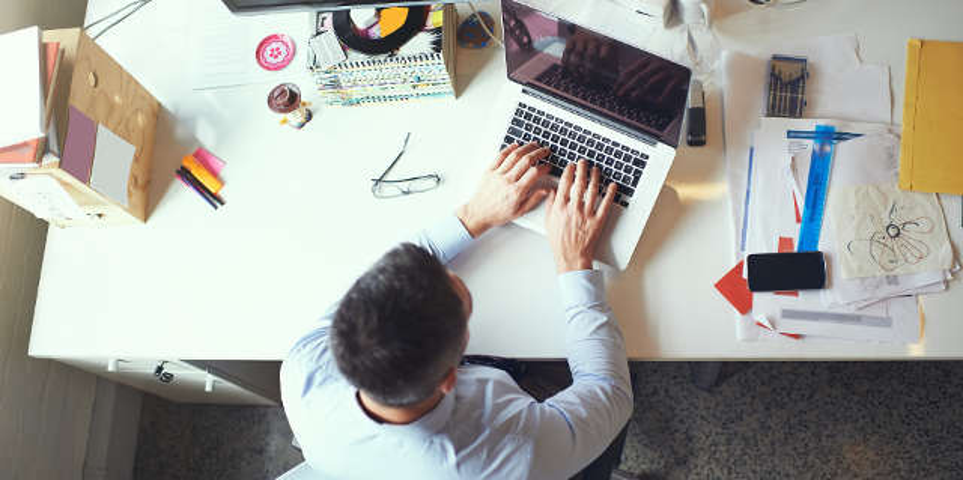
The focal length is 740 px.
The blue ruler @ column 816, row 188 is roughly 4 cm across.
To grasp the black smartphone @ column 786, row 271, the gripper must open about 6 cm.
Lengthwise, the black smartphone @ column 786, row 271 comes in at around 14 cm.
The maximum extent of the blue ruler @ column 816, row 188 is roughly 23 cm.
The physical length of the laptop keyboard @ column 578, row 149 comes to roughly 26 cm.
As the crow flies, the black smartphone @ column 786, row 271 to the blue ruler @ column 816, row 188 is 17 cm.
